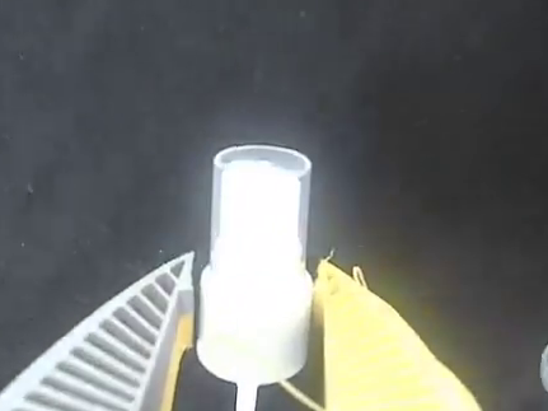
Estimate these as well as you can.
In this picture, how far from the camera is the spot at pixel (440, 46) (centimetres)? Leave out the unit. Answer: 16.9
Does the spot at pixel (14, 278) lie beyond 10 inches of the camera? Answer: No.
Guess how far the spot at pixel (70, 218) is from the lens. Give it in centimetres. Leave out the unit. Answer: 18.7
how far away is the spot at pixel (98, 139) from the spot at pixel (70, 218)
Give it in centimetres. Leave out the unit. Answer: 2.9
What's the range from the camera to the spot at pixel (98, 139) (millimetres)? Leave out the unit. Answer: 178
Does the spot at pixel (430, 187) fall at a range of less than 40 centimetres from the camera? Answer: Yes.
